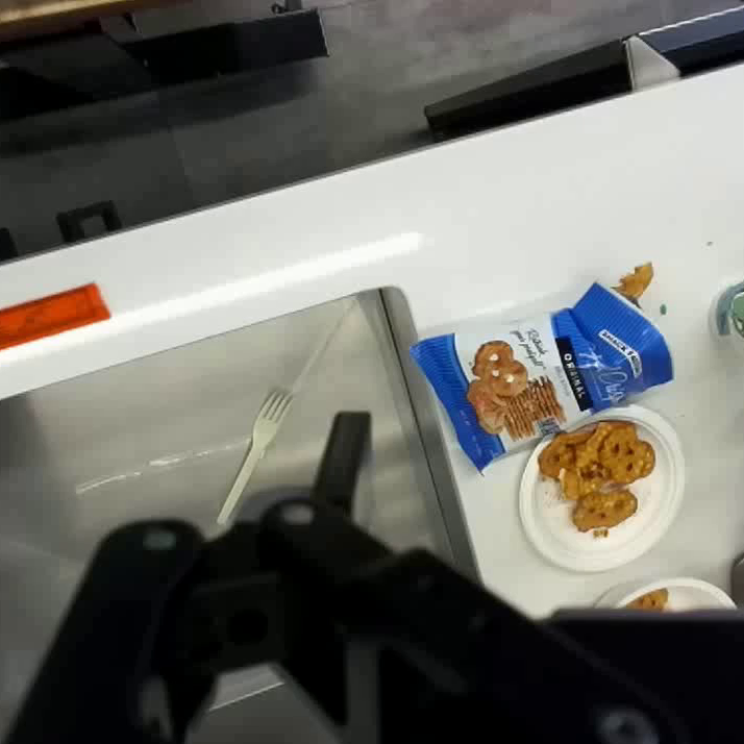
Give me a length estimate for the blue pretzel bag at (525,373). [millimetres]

161

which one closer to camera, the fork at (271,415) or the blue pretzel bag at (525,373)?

blue pretzel bag

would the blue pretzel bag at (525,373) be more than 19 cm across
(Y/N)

N.

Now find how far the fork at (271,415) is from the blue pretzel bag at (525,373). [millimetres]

313

